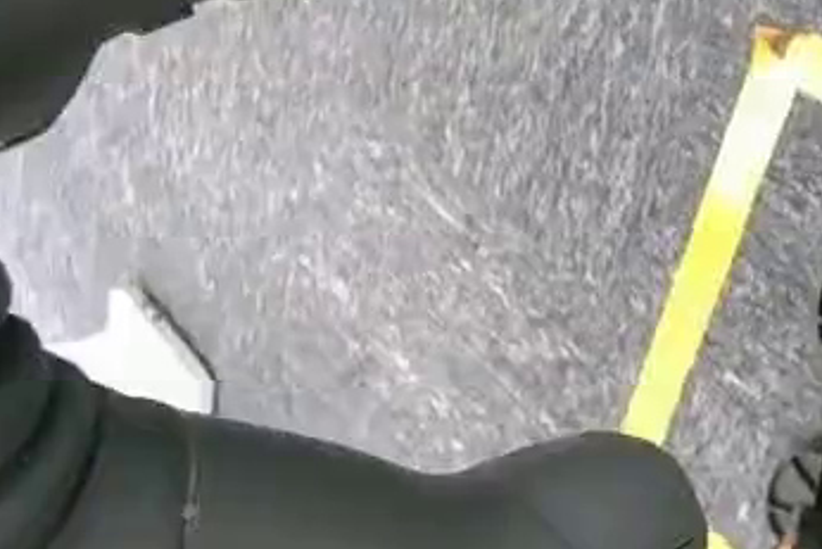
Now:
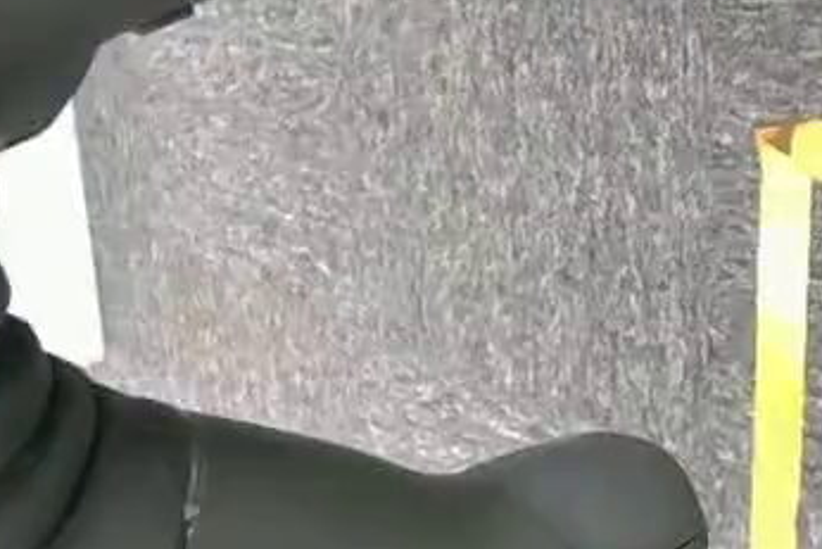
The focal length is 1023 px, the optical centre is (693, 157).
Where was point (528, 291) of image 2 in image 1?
[497, 92]
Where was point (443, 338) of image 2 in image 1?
[404, 106]
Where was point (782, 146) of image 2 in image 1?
[778, 48]
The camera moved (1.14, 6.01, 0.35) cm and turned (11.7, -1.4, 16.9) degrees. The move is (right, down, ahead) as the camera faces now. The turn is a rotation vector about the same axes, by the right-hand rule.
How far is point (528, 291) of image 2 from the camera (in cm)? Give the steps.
In image 1: (497, 92)
Lens distortion: small
With the camera's turn undone = (497, 92) rotated by (-11.7, 1.4, -16.9) degrees = (540, 356)
Disparity in y = 356 − 291 = 65 px
Pixels from centre = 356 − 157 = 199 px
Depth = (focal length × move down − pixels from centre × move ahead) / disparity = (1023 × 6.01 − 199 × 0.35) / 65 = (6148.23 − 69.65) / 65 = 6078.58 / 65 = 93.5 cm
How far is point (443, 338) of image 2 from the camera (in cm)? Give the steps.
In image 1: (404, 106)
Lens distortion: small
With the camera's turn undone = (404, 106) rotated by (-11.7, 1.4, -16.9) degrees = (454, 397)
Disparity in y = 397 − 338 = 59 px
Pixels from centre = 397 − 157 = 240 px
Depth = (focal length × move down − pixels from centre × move ahead) / disparity = (1023 × 6.01 − 240 × 0.35) / 59 = (6148.23 − 84) / 59 = 6064.23 / 59 = 102.8 cm
